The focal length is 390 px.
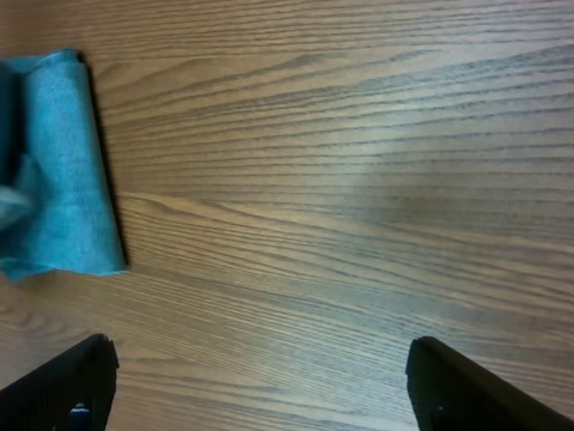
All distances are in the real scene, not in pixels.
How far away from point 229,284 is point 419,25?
0.250 meters

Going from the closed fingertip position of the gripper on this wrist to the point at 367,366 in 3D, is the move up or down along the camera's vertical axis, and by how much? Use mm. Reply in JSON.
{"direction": "down", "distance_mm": 88}

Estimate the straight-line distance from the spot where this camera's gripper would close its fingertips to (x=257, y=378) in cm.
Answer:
28.9

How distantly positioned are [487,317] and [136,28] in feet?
1.201

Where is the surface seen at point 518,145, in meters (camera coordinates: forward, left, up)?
(0.257, -0.148, 0.045)

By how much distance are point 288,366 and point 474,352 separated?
0.488 ft

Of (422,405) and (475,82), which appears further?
(475,82)

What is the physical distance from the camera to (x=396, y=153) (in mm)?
282

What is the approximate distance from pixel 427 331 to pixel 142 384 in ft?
0.982

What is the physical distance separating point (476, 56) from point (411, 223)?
11.6 centimetres

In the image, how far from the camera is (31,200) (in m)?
0.363

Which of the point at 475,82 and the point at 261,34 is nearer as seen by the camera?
the point at 475,82

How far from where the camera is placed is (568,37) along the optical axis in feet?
0.783

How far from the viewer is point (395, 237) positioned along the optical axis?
0.964ft

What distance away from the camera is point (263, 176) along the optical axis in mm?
319

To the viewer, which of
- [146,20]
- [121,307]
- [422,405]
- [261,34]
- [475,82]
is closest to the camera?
[422,405]

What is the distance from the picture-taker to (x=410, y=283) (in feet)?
0.970

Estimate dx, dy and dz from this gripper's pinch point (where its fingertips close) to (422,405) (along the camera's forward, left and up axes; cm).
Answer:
(-0.5, -3.7, -0.9)

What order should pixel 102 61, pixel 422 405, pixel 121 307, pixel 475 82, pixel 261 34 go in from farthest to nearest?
1. pixel 121 307
2. pixel 102 61
3. pixel 261 34
4. pixel 475 82
5. pixel 422 405

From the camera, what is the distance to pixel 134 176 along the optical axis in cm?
36.2

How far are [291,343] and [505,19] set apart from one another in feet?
0.925

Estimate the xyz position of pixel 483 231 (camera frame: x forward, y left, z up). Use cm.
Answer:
(27.3, -13.4, -1.1)

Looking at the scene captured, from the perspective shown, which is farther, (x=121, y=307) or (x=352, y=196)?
(x=121, y=307)

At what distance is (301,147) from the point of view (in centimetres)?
30.4

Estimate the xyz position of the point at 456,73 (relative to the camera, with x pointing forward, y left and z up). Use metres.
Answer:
(0.261, -0.111, 0.093)

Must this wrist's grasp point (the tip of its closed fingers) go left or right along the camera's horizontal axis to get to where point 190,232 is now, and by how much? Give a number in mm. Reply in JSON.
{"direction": "left", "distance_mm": 82}

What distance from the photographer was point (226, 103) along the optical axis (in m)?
0.318
